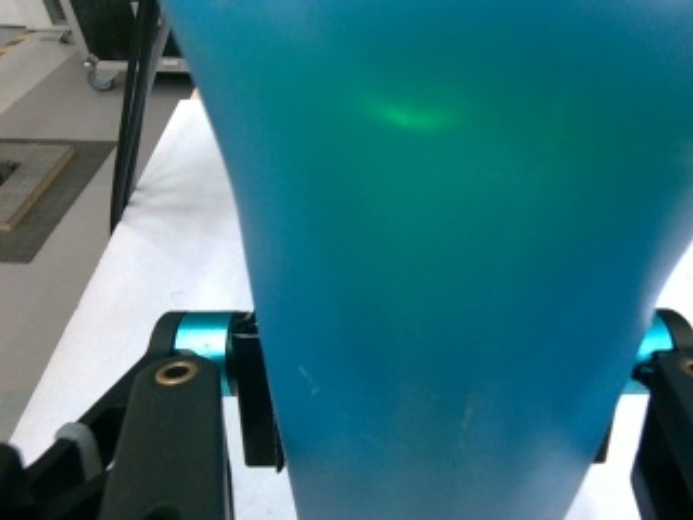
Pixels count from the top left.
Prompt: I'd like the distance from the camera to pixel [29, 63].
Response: Roughly 221.8 cm.

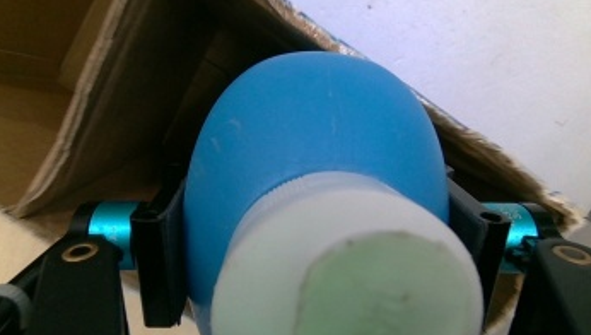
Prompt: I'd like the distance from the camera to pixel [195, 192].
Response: Roughly 8.6 cm.

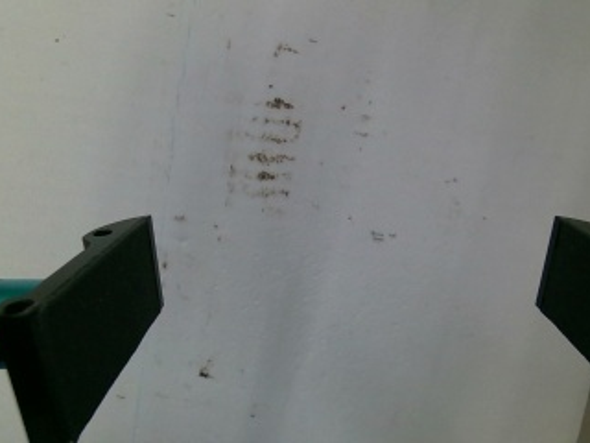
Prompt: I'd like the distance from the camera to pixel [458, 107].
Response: Roughly 24.7 cm.

